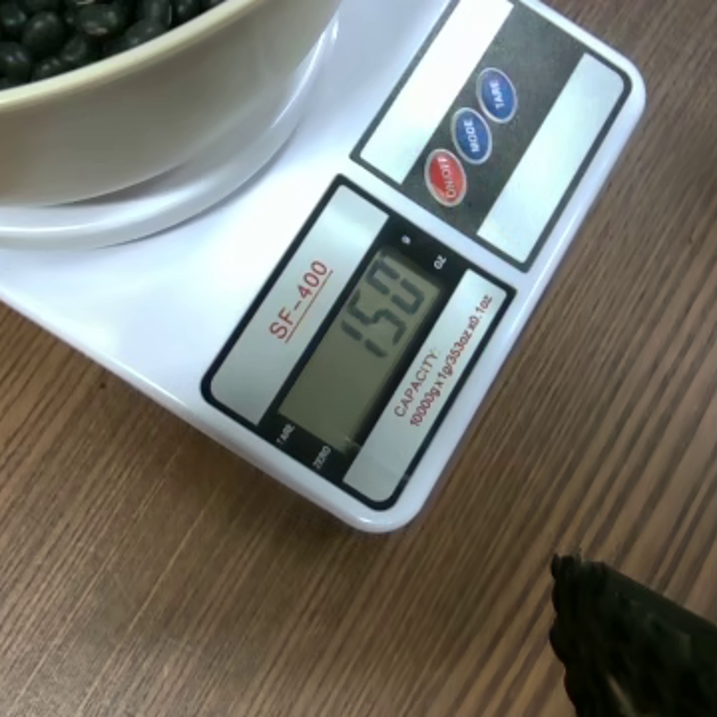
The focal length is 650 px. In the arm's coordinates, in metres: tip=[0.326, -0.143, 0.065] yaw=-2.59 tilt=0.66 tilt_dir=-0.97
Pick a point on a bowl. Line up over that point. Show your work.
Bowl: at (58, 140)
Where the gripper would land: (274, 547)
Gap right in the picture ≈ -0.030 m
Gap up in the picture ≈ 0.064 m
Picture right, in the arm's axes = (cos(yaw), sin(yaw)) = (cos(-2.59), sin(-2.59)) = (-0.852, -0.524)
Picture up, in the arm's axes = (-sin(yaw), cos(yaw)) = (0.524, -0.852)
Move = gap right * picture right + gap up * picture up = -0.030 * (-0.852, -0.524) + 0.064 * (0.524, -0.852) = (0.059, -0.039) m
Target = tip + move = (0.326, -0.143) + (0.059, -0.039) = (0.385, -0.182) m
Length of the move = sqrt(0.059^2 + (-0.039)^2) = 0.071 m
Lined up already (within 0.02 m)? 0.071 >= 0.02, so no
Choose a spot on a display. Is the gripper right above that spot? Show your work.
Display: at (341, 379)
Where the gripper would land: (274, 547)
Gap right in the picture ≈ 0.017 m
Gap up in the picture ≈ 0.041 m
Picture right, in the arm's axes = (cos(yaw), sin(yaw)) = (cos(-2.59), sin(-2.59)) = (-0.852, -0.524)
Picture up, in the arm's axes = (-sin(yaw), cos(yaw)) = (0.524, -0.852)
Move = gap right * picture right + gap up * picture up = 0.017 * (-0.852, -0.524) + 0.041 * (0.524, -0.852) = (0.007, -0.044) m
Target = tip + move = (0.326, -0.143) + (0.007, -0.044) = (0.333, -0.187) m
Length of the move = sqrt(0.007^2 + (-0.044)^2) = 0.045 m
Lined up (within 0.02 m)? 0.045 >= 0.02, so no
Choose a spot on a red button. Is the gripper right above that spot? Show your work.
Red button: at (445, 172)
Where the gripper would land: (274, 547)
Gap right in the picture ≈ 0.046 m
Gap up in the picture ≈ 0.097 m
Picture right, in the arm's axes = (cos(yaw), sin(yaw)) = (cos(-2.59), sin(-2.59)) = (-0.852, -0.524)
Picture up, in the arm's axes = (-sin(yaw), cos(yaw)) = (0.524, -0.852)
Move = gap right * picture right + gap up * picture up = 0.046 * (-0.852, -0.524) + 0.097 * (0.524, -0.852) = (0.012, -0.107) m
Target = tip + move = (0.326, -0.143) + (0.012, -0.107) = (0.338, -0.250) m
Length of the move = sqrt(0.012^2 + (-0.107)^2) = 0.108 m
Lined up (within 0.02 m)? 0.108 >= 0.02, so no
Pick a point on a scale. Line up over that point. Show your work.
Scale: at (311, 309)
Where the gripper would land: (274, 547)
Gap right in the picture ≈ 0.009 m
Gap up in the picture ≈ 0.059 m
Picture right, in the arm's axes = (cos(yaw), sin(yaw)) = (cos(-2.59), sin(-2.59)) = (-0.852, -0.524)
Picture up, in the arm's axes = (-sin(yaw), cos(yaw)) = (0.524, -0.852)
Move = gap right * picture right + gap up * picture up = 0.009 * (-0.852, -0.524) + 0.059 * (0.524, -0.852) = (0.023, -0.055) m
Target = tip + move = (0.326, -0.143) + (0.023, -0.055) = (0.349, -0.198) m
Length of the move = sqrt(0.023^2 + (-0.055)^2) = 0.060 m
Lined up already (within 0.02 m)? 0.060 >= 0.02, so no
